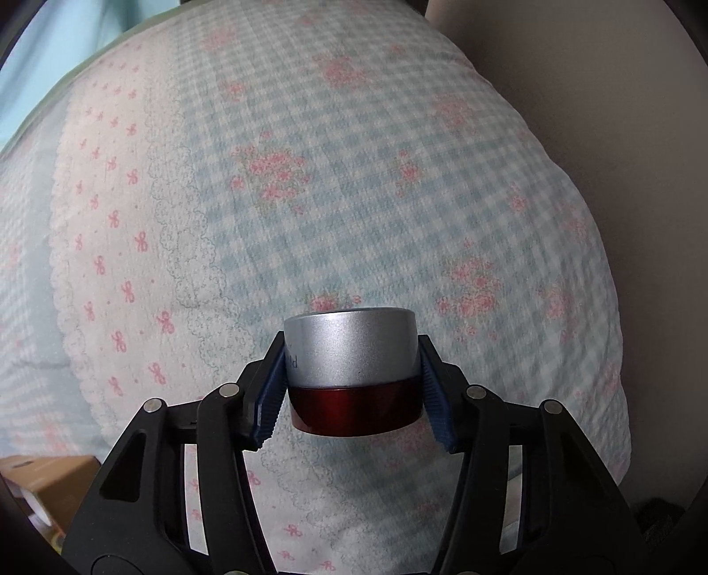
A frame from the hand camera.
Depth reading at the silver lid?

8.4 cm.

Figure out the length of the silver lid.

4.8 cm.

